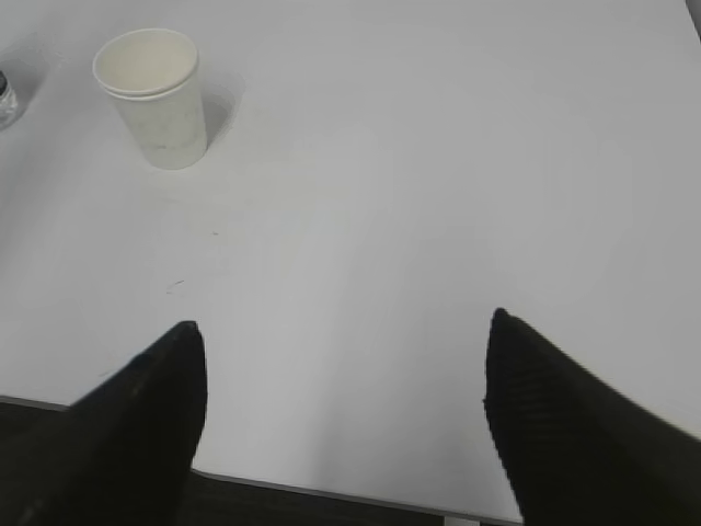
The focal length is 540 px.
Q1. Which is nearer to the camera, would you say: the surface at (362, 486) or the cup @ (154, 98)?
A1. The surface at (362, 486)

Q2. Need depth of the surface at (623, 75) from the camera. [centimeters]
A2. 52.8cm

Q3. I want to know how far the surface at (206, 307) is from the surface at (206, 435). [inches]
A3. 3.4in

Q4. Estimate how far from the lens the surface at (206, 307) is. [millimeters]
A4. 365mm

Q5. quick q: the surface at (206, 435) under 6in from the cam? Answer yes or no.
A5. No

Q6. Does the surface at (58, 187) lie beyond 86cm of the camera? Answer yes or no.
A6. No

